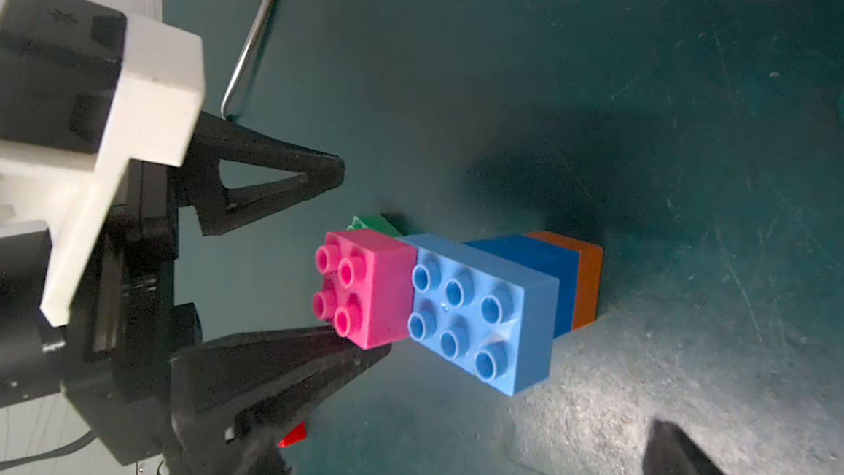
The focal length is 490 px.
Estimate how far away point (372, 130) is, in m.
0.329
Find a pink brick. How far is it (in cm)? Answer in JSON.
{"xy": [364, 263], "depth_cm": 16.7}
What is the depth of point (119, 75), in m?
0.125
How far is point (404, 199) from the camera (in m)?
0.304
